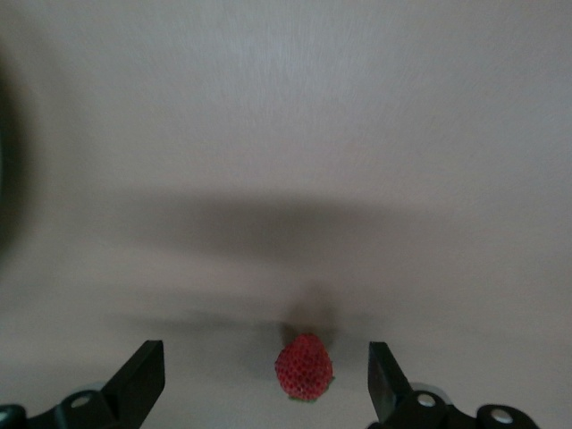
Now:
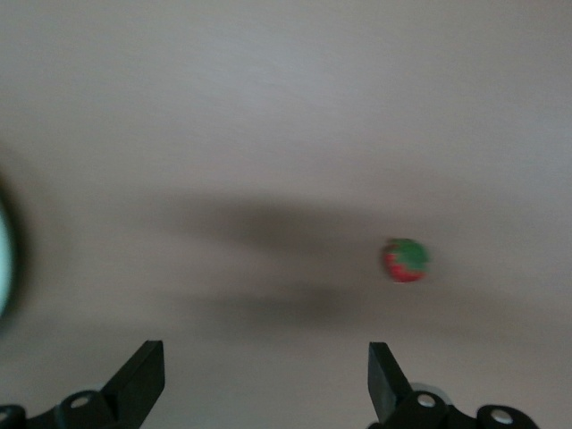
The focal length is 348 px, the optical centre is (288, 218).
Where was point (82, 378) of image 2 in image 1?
[102, 341]
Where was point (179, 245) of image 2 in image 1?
[242, 134]
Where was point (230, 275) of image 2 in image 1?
[318, 182]
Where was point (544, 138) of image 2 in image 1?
out of view
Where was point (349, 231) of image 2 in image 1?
[501, 107]
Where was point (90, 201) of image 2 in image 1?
[107, 65]
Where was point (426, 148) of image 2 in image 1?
out of view
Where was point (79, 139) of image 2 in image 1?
out of view
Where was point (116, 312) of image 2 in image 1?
[148, 242]
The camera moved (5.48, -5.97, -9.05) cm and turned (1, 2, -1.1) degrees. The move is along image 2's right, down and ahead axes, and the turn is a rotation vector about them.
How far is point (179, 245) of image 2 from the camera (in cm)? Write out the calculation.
Match in image 1: (242, 134)
Lens distortion: small
Without the rotation = (242, 134) rotated by (-1, -2, 1.1) degrees = (231, 139)
Disparity in y = 139 - 245 = -106 px
Pixels from centre = 139 - 218 = -79 px
Depth = (focal length * move down - pixels from centre * move ahead) / disparity = (348 * (-5.97) - (-79) * (-9.05)) / (-106) = (-2077.56 - 714.95) / (-106) = -2792.51 / (-106) = 26.3 cm
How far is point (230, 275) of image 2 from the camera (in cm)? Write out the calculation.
Match in image 1: (318, 182)
Lens distortion: small
Without the rotation = (318, 182) rotated by (-1, -2, 1.1) degrees = (306, 189)
Disparity in y = 189 - 275 = -86 px
Pixels from centre = 189 - 218 = -29 px
Depth = (focal length * move down - pixels from centre * move ahead) / disparity = (348 * (-5.97) - (-29) * (-9.05)) / (-86) = (-2077.56 - 262.45) / (-86) = -2340.01 / (-86) = 27.2 cm
